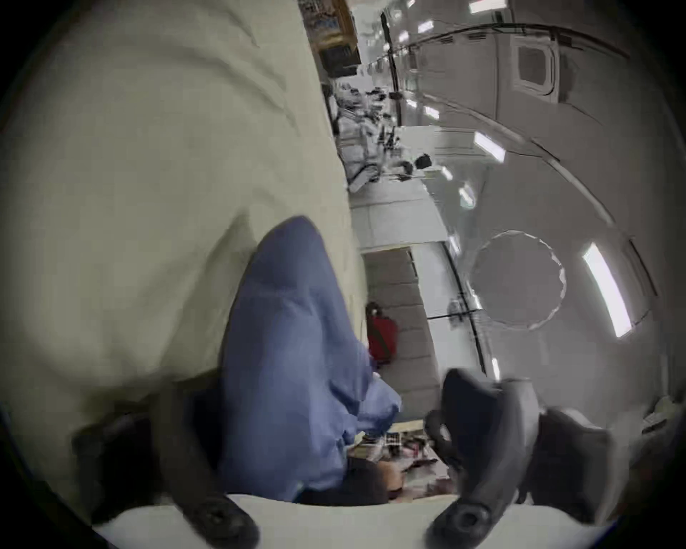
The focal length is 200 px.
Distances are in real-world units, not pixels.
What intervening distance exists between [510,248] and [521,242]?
122 millimetres

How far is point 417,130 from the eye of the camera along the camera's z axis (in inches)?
179.49

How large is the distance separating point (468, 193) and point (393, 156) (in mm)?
6428

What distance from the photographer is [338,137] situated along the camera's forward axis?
380.7cm

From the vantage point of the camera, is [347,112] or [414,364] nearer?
[414,364]

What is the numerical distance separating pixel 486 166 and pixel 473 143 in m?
1.122

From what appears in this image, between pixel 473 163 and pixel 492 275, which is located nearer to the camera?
pixel 492 275

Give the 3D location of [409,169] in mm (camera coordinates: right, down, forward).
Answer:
(832, -1324, 2248)

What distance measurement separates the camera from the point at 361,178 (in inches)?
98.33

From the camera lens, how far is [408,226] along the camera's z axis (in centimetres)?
308.5

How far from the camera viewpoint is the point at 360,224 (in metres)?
3.268

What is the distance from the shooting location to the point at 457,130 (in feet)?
14.347

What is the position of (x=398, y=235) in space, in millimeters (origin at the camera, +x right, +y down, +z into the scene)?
(851, -622, 3020)

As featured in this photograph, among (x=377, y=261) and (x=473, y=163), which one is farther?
(x=473, y=163)

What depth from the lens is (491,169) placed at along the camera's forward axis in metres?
4.953

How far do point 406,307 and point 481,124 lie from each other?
710.5 cm

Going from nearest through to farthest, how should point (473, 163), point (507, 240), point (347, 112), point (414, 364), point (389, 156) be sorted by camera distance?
point (414, 364) < point (507, 240) < point (389, 156) < point (347, 112) < point (473, 163)

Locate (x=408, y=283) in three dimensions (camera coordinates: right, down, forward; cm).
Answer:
(40.5, 4.9, 121.2)

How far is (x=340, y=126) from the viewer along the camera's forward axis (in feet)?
12.845

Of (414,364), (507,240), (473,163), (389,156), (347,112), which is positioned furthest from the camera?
(473,163)

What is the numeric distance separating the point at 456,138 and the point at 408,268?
5.993 metres

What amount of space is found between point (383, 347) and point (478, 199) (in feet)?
26.080

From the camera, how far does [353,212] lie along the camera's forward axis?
3.437 m
